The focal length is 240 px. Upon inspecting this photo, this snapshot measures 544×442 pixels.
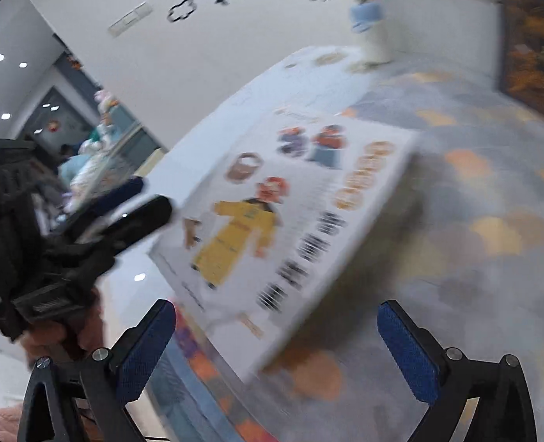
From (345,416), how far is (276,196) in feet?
0.61

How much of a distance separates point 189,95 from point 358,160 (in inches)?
53.98

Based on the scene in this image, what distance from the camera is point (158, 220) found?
0.401 feet

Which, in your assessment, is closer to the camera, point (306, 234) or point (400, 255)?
point (306, 234)

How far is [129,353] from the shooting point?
6.4cm

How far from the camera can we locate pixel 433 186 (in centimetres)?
20.2

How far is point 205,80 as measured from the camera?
121.9cm

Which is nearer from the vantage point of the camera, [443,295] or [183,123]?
[443,295]

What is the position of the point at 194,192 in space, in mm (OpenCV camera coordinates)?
(-79, -30, 235)

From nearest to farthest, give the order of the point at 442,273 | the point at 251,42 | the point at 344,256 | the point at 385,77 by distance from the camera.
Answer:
the point at 344,256
the point at 442,273
the point at 385,77
the point at 251,42

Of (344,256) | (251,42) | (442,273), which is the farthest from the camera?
(251,42)

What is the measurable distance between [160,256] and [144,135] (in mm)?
1396

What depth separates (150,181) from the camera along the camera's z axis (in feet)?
1.59

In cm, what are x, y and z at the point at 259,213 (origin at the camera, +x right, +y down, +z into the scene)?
(-1.0, -0.6, 18.9)

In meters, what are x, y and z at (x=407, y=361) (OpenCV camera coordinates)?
(0.053, 0.054, 0.071)

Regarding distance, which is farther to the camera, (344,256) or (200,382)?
(200,382)

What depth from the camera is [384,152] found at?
168 mm

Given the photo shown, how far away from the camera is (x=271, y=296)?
14.7 centimetres

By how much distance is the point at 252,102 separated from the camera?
483 mm

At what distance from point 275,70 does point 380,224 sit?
0.54 meters

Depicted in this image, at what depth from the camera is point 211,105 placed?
52.44 inches

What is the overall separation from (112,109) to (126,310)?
5.220ft

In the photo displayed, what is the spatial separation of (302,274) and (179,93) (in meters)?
1.41
